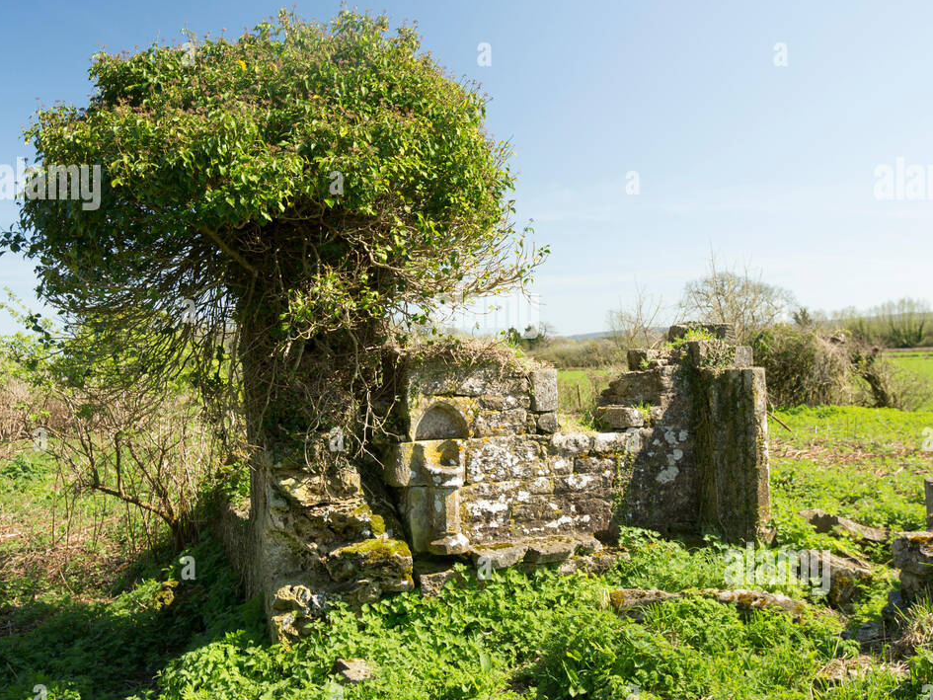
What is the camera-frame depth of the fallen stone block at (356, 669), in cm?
488.7
